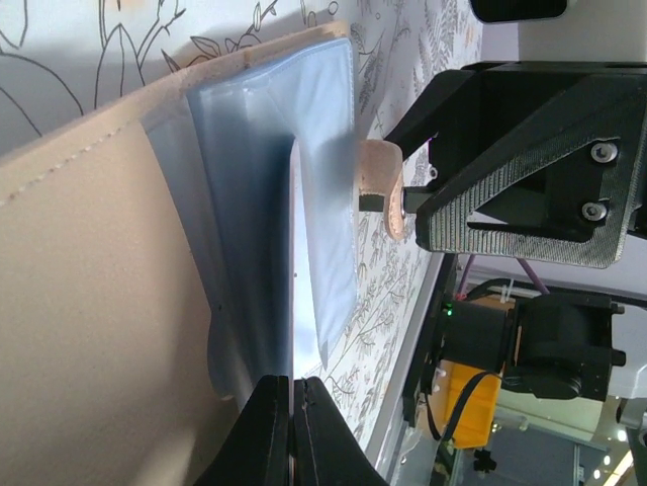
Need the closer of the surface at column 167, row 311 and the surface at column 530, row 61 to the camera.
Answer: surface at column 167, row 311
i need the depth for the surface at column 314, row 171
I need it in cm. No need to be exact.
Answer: 12
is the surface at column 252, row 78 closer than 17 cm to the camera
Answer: yes
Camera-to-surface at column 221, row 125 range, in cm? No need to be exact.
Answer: 9
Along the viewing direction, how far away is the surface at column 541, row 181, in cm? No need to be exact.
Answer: 18
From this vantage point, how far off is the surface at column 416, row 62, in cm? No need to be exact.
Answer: 25
